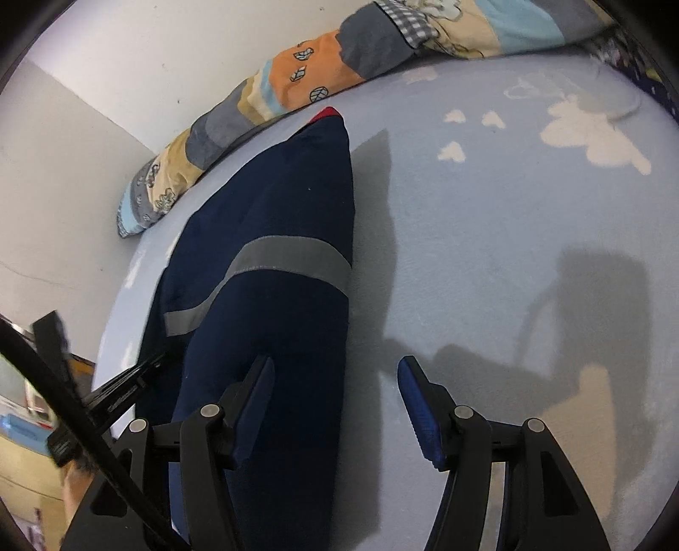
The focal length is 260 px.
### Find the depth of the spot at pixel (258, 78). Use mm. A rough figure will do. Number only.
421

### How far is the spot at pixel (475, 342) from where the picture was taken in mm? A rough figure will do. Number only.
136

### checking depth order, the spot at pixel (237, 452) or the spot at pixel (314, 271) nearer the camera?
spot at pixel (237, 452)

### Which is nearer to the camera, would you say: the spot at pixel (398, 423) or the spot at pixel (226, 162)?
spot at pixel (398, 423)

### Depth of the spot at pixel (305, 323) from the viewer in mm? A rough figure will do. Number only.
148

